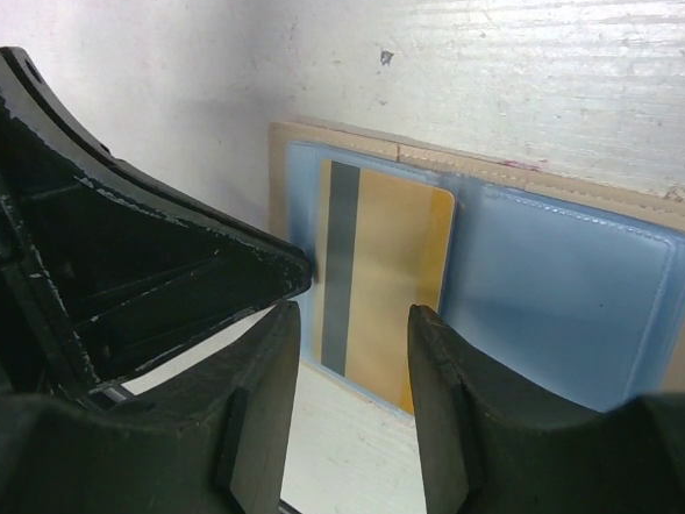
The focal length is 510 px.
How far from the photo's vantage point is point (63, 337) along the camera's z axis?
149 millimetres

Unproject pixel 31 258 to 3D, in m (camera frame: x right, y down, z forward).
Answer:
(-0.083, 0.000, 0.138)

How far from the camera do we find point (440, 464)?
0.092 metres

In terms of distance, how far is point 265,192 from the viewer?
215mm

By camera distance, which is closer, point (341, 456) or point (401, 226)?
point (401, 226)

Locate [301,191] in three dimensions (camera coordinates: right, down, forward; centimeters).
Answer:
(-1.6, -2.6, 20.1)

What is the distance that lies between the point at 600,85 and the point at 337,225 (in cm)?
10.0

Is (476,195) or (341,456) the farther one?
(341,456)

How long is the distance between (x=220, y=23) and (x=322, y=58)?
56mm

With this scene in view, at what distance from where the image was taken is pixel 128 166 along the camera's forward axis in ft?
0.574

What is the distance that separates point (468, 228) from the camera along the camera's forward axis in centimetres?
15.8

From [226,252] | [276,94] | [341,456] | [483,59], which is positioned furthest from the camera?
[341,456]

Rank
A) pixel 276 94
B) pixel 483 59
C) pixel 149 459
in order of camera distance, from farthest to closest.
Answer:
pixel 276 94 → pixel 483 59 → pixel 149 459

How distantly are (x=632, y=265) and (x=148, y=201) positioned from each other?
0.139 metres

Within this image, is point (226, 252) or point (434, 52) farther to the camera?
point (226, 252)

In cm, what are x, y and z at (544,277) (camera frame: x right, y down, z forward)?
(6.0, 0.6, 14.6)

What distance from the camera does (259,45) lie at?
196 mm

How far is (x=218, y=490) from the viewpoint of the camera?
64 mm

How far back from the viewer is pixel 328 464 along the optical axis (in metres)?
0.238

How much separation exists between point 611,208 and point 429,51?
7.1 cm

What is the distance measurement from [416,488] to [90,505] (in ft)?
0.621

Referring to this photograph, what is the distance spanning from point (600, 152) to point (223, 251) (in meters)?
0.119

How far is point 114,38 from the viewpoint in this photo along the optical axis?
0.834 feet
